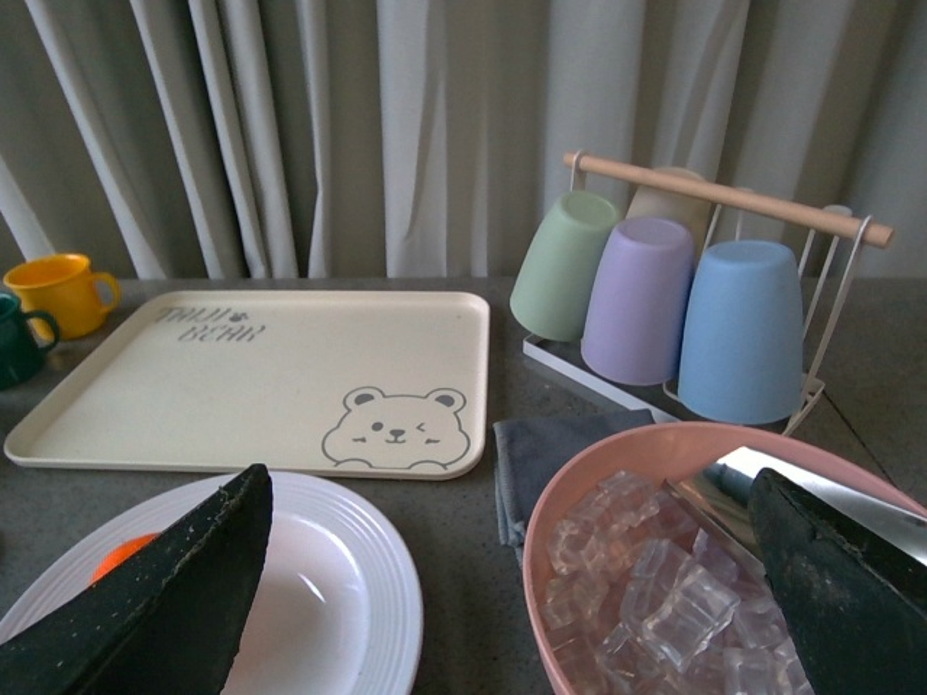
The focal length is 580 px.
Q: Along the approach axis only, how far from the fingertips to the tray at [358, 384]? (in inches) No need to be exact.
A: The tray at [358, 384] is 14 inches ahead.
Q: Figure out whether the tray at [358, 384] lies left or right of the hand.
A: Left.
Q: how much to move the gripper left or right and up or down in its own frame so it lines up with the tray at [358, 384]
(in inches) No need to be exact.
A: Move 4 inches to the left and 8 inches down.
